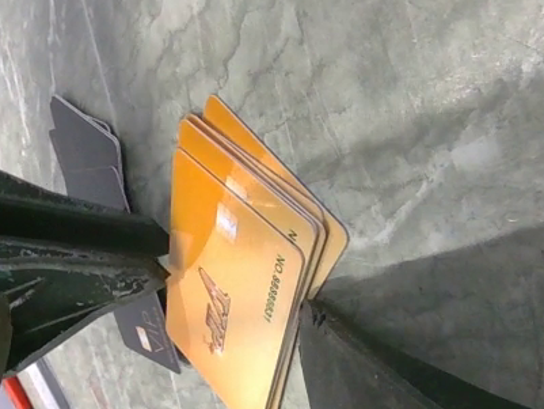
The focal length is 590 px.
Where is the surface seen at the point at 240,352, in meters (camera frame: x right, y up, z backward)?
(-0.010, -0.046, -0.181)

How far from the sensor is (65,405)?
0.448m

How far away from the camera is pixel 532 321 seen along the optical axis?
107 mm

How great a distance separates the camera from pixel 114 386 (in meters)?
0.324

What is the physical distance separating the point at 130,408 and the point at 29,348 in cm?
13.5

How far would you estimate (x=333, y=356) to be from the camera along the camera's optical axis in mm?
121

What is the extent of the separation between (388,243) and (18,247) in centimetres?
11.0

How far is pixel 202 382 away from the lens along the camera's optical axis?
224 millimetres

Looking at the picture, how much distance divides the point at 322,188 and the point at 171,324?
104mm

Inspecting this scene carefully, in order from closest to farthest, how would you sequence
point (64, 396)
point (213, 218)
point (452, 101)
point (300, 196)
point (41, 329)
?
point (452, 101), point (300, 196), point (213, 218), point (41, 329), point (64, 396)

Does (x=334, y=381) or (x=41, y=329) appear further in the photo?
(x=41, y=329)

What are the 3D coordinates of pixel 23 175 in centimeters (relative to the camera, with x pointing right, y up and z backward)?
(-14.2, 1.7, -32.2)

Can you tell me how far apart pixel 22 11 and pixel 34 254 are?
12.2 centimetres

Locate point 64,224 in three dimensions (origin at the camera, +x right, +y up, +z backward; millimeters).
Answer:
(-69, -7, -189)

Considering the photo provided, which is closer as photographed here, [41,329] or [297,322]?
[297,322]

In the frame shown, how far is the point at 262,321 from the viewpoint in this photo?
0.547ft

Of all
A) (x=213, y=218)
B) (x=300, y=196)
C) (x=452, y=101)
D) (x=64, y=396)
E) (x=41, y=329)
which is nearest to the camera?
(x=452, y=101)

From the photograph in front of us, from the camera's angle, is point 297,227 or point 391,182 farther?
point 297,227

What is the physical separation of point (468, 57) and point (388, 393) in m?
0.054

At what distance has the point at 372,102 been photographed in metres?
0.117

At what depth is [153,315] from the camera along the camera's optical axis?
0.225 m

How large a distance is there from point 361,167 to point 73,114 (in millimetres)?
140

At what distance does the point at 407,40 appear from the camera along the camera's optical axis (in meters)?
0.106
